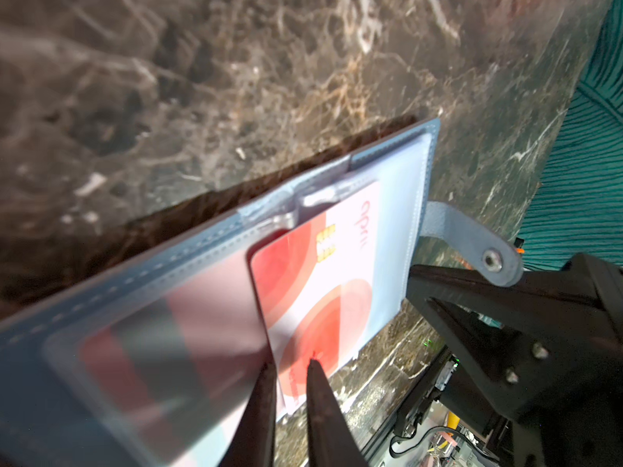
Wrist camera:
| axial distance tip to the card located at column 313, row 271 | 0.010 m. |
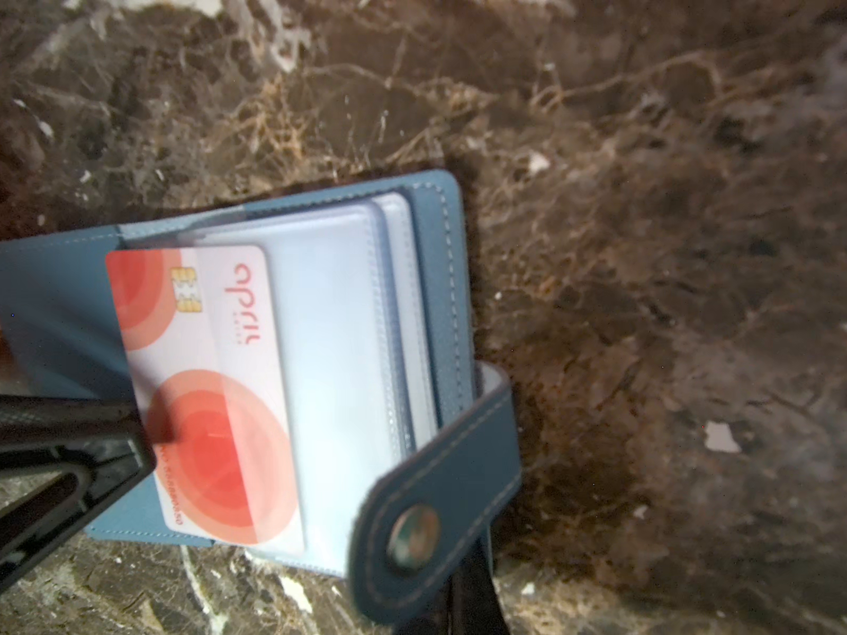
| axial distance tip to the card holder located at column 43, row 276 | 0.049 m. |
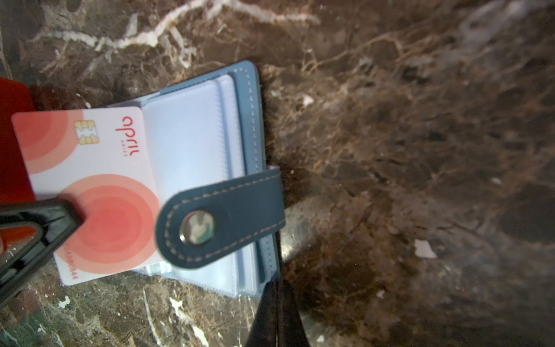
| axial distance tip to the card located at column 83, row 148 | 0.038 m. |
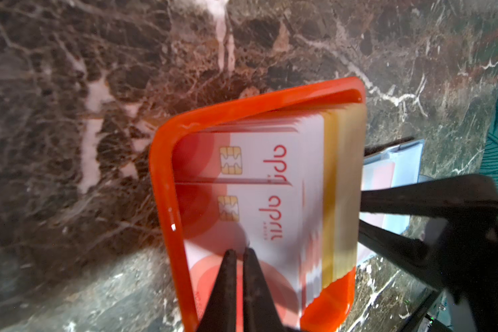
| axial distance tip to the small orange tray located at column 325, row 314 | 0.011 m. |
